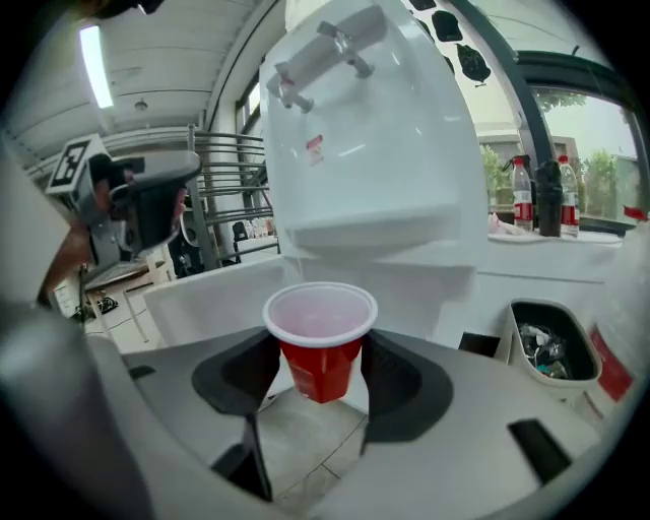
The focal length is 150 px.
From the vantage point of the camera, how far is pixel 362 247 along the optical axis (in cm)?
18.5

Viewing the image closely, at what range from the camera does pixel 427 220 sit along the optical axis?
125 millimetres

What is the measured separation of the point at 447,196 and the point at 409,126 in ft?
0.283

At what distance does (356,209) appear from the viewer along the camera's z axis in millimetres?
196

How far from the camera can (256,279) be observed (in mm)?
276

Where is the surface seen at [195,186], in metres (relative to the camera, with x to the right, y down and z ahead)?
(-0.373, -0.200, 0.341)

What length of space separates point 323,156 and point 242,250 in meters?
1.649

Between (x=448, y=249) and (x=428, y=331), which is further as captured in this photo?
(x=428, y=331)

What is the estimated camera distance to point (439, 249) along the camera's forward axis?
0.420 ft

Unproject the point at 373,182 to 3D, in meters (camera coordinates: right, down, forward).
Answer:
(0.058, -0.090, 0.172)

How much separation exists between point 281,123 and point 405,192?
25.3 cm

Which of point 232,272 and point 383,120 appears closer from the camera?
point 383,120

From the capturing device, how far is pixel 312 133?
8.01 inches

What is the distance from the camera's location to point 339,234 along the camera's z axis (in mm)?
193

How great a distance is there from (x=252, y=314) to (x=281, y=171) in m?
0.277

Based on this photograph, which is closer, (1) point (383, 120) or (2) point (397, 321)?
(1) point (383, 120)

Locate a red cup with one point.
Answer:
[320, 339]

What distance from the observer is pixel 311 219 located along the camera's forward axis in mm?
252
